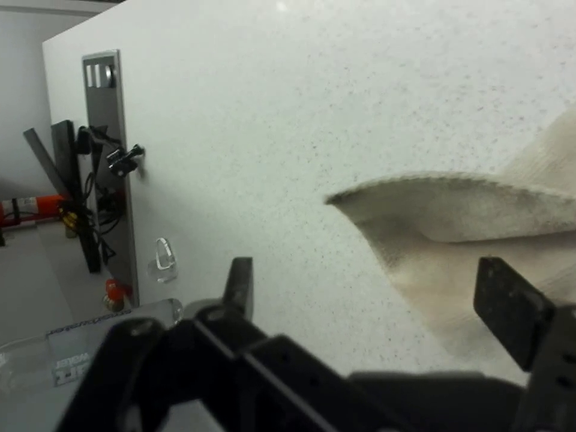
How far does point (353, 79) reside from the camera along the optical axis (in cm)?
29.5

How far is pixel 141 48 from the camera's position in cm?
64.6

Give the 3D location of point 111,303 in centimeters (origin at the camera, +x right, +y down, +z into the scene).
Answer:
(-39.6, 19.8, 98.0)

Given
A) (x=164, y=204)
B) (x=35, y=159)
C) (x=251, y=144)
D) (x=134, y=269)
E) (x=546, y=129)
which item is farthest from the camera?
(x=35, y=159)

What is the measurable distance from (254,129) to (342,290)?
0.173 meters

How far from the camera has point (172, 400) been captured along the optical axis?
0.378 ft

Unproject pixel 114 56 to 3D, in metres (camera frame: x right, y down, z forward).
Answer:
(-0.299, -0.276, 0.755)

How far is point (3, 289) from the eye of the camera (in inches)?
43.91

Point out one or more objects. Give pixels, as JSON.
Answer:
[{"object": "towel", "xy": [468, 207]}]

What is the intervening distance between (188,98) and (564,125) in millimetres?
425

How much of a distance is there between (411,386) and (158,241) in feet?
2.107

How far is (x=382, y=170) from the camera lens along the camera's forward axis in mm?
285

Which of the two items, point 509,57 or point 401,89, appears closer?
point 509,57

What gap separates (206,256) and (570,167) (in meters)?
0.428

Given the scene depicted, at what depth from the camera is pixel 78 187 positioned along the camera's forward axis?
4.109 ft

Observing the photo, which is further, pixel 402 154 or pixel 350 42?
pixel 350 42

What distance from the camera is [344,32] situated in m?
0.296

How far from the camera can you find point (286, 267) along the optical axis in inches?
15.64
